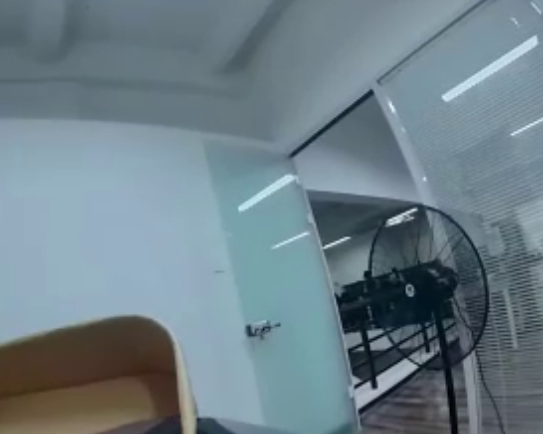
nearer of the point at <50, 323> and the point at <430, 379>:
the point at <50, 323>
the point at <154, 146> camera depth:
2.18 m
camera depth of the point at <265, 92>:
3.27 m
